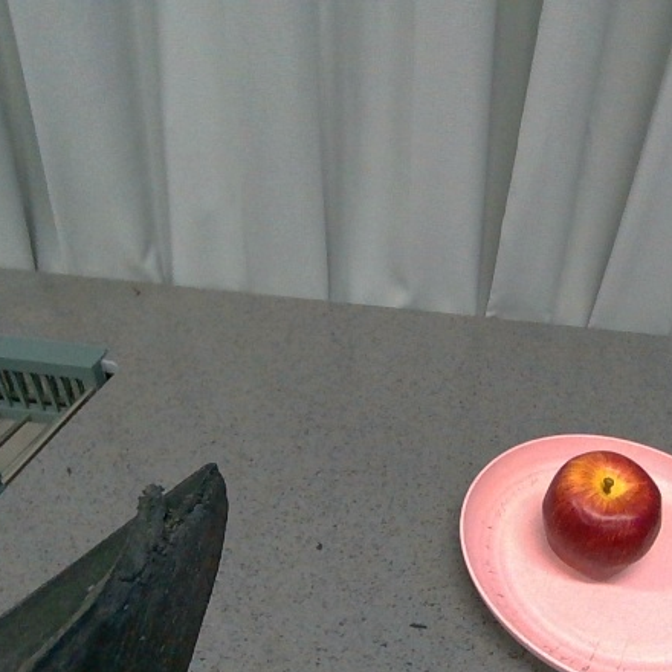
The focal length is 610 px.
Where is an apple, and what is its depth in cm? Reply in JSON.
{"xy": [600, 504], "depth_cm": 39.7}
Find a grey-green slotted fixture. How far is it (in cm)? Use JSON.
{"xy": [3, 390], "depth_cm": 66.1}
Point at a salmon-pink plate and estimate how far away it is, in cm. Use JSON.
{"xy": [666, 633], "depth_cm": 39.5}
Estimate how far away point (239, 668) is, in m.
0.365
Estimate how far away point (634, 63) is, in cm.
59.8
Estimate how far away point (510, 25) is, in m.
0.603
